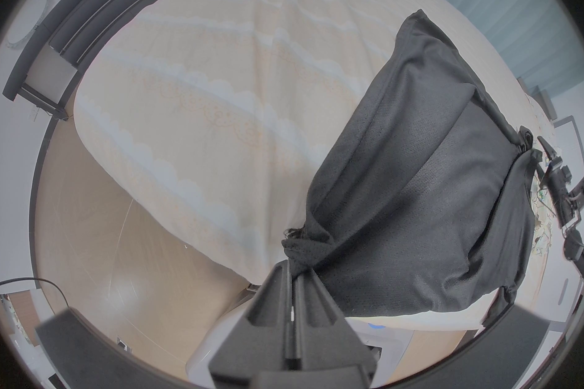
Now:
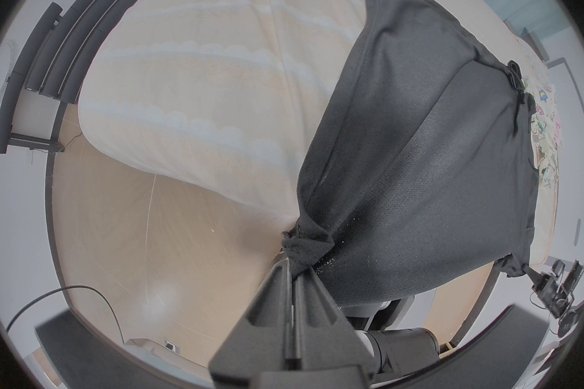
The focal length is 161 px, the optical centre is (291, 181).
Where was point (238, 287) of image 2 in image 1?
[200, 308]
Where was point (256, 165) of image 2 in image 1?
[210, 229]
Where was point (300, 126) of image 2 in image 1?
[265, 198]
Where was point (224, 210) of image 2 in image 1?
hidden
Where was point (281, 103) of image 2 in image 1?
[250, 166]
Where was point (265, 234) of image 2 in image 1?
hidden
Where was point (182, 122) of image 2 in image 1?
[148, 158]
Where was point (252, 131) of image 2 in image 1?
[212, 192]
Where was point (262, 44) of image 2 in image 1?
[249, 85]
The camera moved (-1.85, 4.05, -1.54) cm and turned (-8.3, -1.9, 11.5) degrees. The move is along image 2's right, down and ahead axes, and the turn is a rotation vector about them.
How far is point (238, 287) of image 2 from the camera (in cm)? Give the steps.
Match in image 1: (200, 308)
Lens distortion: too large to triangulate
Depth: about 52.8 cm
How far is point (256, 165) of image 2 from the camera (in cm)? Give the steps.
Match in image 1: (210, 229)
Lens distortion: too large to triangulate
Depth: about 12.2 cm
